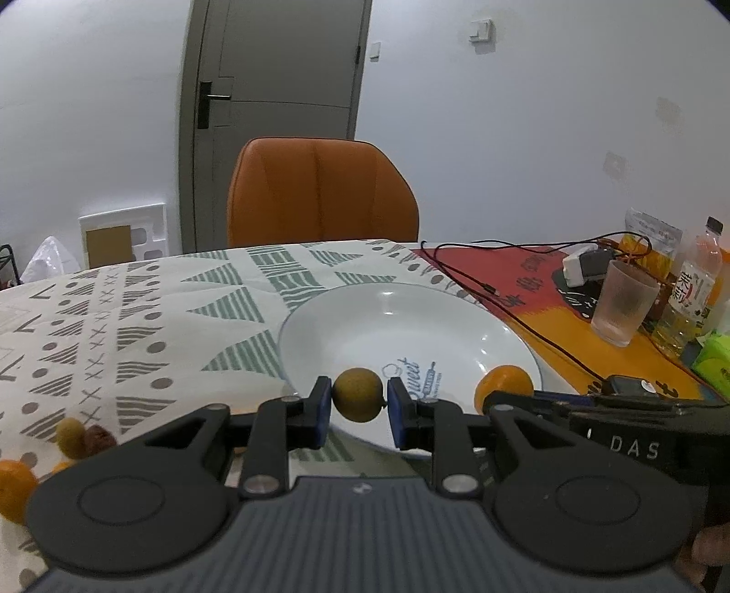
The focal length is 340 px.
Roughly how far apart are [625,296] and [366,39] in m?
1.726

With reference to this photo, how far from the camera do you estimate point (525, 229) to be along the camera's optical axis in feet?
2.862

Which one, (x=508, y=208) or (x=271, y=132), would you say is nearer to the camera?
(x=508, y=208)

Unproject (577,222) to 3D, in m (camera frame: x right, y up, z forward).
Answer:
(0.544, 0.207, 0.712)

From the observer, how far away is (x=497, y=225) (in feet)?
3.163

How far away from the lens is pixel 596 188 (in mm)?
640

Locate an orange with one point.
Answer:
(16, 488)

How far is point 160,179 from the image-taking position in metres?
1.296

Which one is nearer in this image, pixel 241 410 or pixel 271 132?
pixel 241 410

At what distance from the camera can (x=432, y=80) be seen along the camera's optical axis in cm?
105.9

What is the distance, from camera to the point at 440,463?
0.222ft

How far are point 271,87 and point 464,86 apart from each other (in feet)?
2.977

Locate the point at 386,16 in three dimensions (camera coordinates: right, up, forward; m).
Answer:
(0.117, 1.368, 1.178)

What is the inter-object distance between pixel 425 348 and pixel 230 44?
1605mm

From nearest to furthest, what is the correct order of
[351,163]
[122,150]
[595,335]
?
[595,335] → [351,163] → [122,150]

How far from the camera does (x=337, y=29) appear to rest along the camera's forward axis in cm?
128.5

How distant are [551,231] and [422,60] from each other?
85.5 cm

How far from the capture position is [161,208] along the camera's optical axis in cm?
134.0
